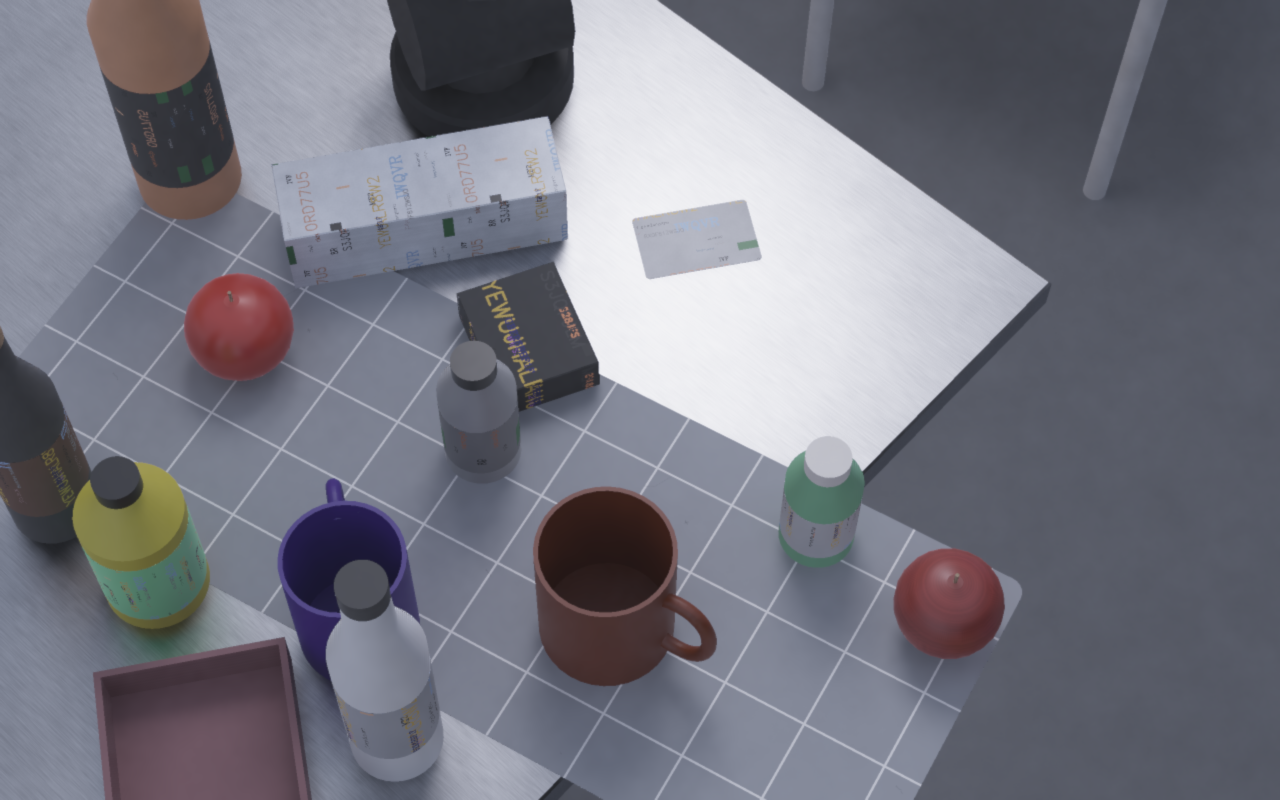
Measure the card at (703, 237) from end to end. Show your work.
Physical span ≈ 8.5 cm
Endpoints: (639, 249), (754, 229)
Span in pixels = √((754 - 639)² + (249 - 229)²) = 117 px
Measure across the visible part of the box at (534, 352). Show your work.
Physical span ≈ 9.4 cm
Endpoints: (503, 278), (554, 399)
Span in pixels = √((554 - 503)² + (399 - 278)²) = 131 px
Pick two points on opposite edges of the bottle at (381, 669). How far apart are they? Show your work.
Physical span ≈ 5.8 cm
Endpoints: (332, 682), (429, 658)
Span in pixels = √((429 - 332)² + (682 - 658)²) = 100 px
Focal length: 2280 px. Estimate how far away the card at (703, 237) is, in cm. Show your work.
Depth = focal length × physical span / span in pixels = 2280 × 8.5 / 117 = 165.6 cm
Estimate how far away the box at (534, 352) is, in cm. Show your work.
Depth = focal length × physical span / span in pixels = 2280 × 9.4 / 131 = 163.6 cm
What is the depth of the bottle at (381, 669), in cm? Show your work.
Depth = focal length × physical span / span in pixels = 2280 × 5.8 / 100 = 132.2 cm
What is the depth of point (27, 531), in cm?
152.1
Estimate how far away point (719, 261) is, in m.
1.65
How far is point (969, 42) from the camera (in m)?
2.93
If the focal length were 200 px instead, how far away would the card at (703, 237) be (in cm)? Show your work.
Depth = focal length × physical span / span in pixels = 200 × 8.5 / 117 = 14.5 cm
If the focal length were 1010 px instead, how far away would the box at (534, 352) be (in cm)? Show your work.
Depth = focal length × physical span / span in pixels = 1010 × 9.4 / 131 = 72.5 cm
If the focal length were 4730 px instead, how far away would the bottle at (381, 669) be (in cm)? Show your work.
Depth = focal length × physical span / span in pixels = 4730 × 5.8 / 100 = 274.3 cm
